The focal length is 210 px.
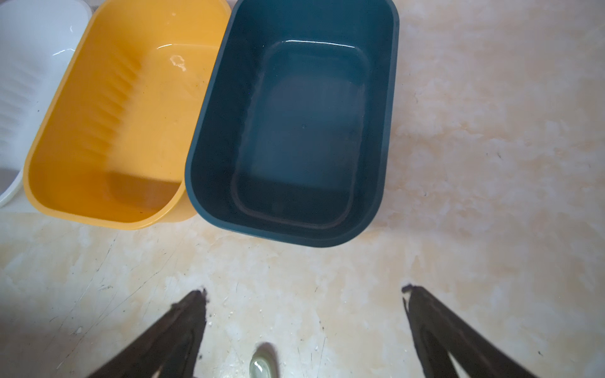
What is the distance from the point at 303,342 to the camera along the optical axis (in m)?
0.203

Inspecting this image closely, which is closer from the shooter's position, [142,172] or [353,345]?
[353,345]

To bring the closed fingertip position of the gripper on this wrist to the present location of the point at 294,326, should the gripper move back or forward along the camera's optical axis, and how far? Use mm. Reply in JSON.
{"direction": "forward", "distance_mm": 112}

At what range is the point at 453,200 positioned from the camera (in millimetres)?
220

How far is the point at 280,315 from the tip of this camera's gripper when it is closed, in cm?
13.6

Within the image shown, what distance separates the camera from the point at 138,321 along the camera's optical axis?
0.223m

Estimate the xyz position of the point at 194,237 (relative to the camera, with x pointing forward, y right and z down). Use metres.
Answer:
(0.239, -0.122, 0.053)

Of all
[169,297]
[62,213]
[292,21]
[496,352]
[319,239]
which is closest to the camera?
[496,352]

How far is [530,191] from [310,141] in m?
0.230

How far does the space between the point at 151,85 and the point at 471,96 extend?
15.94 inches

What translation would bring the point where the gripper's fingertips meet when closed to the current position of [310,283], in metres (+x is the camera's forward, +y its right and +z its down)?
(0.120, 0.008, 0.040)

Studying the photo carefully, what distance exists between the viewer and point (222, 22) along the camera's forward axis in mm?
254

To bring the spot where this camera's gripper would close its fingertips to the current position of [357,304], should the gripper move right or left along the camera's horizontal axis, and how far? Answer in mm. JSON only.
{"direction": "right", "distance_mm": 53}

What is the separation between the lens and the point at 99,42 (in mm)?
240

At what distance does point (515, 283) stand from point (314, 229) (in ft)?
0.631

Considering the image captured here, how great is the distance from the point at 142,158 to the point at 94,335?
0.185m

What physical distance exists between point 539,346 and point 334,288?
18.0 cm

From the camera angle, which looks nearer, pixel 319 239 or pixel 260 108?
pixel 319 239

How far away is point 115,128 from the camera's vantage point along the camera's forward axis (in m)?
0.266

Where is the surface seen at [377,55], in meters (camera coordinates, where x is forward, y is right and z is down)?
(0.243, 0.086, -0.140)

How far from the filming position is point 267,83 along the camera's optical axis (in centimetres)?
27.0

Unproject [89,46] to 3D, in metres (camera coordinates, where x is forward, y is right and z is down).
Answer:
(0.232, -0.233, -0.144)

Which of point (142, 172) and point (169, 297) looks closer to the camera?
point (169, 297)

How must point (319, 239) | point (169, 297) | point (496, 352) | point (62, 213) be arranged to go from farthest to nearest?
point (169, 297), point (62, 213), point (319, 239), point (496, 352)

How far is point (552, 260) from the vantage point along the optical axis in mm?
198

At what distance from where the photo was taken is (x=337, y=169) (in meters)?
0.236

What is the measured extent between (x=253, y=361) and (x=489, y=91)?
14.54 inches
